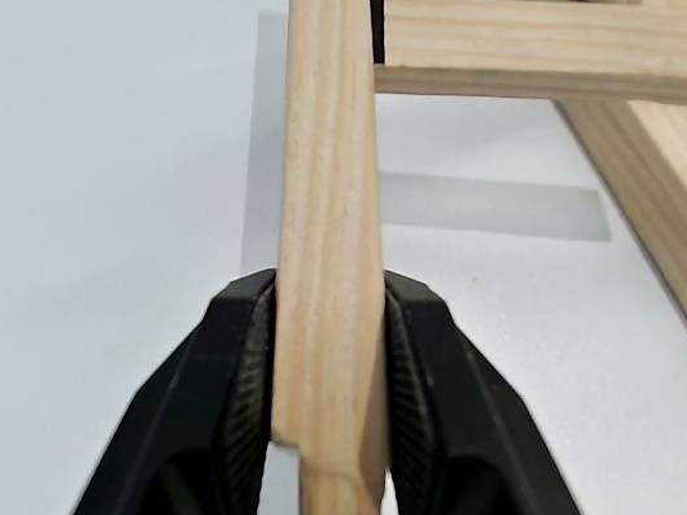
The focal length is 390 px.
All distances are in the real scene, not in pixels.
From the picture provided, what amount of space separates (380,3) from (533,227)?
102mm

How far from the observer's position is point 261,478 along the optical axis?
2.71 inches

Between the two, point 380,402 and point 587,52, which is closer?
point 380,402

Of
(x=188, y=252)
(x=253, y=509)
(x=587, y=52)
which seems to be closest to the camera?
(x=253, y=509)

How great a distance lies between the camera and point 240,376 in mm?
60

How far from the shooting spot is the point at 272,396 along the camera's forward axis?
0.075 m

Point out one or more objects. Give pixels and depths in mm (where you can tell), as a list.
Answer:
- leg [331,183]: 90 mm
- crossbar [536,46]: 120 mm
- black band [375,28]

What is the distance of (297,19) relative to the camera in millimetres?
105

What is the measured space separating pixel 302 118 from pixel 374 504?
0.275ft

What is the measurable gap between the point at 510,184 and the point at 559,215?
0.023 metres

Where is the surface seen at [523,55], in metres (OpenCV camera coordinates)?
(0.053, -0.059, 0.119)

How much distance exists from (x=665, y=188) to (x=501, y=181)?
57mm

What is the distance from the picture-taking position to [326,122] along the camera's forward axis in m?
0.096

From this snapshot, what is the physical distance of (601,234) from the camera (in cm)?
16.5

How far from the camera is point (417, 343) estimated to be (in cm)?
6.5

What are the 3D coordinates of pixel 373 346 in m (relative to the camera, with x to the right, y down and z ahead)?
(0.006, 0.017, 0.075)

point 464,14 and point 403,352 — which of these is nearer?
point 403,352

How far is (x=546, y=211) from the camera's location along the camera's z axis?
167 millimetres
